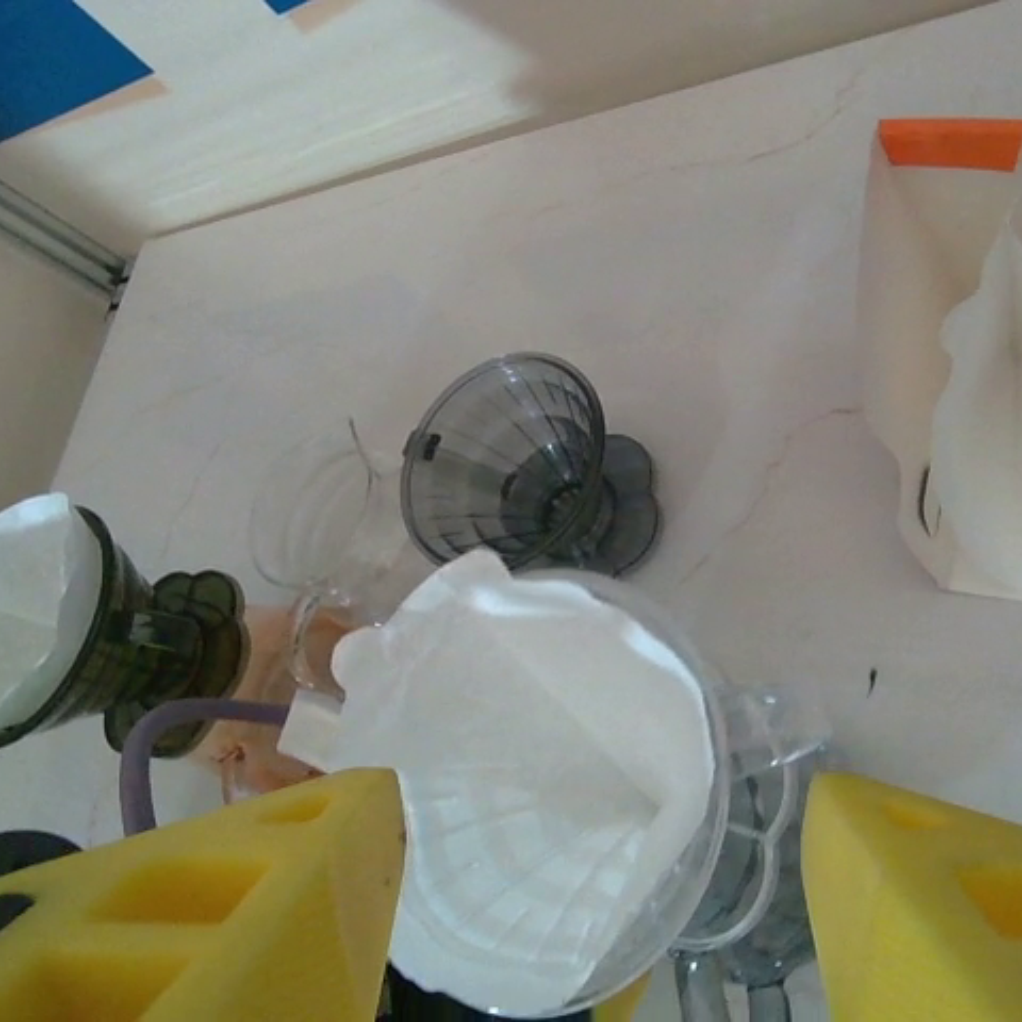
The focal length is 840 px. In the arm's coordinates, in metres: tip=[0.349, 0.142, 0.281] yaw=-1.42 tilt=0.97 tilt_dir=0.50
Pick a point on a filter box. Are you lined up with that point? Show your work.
Filter box: pixel (899, 341)
Going straight down, the gripper lands at: (922, 859)
Offset right in the picture ~ 0.029 m, ignoring height (the point only appears left of the landing spot because of the viewpoint)
Offset up in the picture ~ 0.159 m
Picture right, in the arm's axes = (cos(yaw), sin(yaw)) = (cos(-1.42), sin(-1.42)) = (0.150, -0.989)
Picture up, in the arm's axes = (-sin(yaw), cos(yaw)) = (0.989, 0.150)
Move = offset right * picture right + offset up * picture up = 0.029 * (0.150, -0.989) + 0.159 * (0.989, 0.150) = (0.162, -0.005) m
New position = tip + move = (0.349, 0.142) + (0.162, -0.005) = (0.511, 0.137) m
Distance to move = sqrt(0.162**2 + (-0.005)**2) = 0.162 m
Lined up (within 0.02 m)? 0.162 >= 0.02, so no
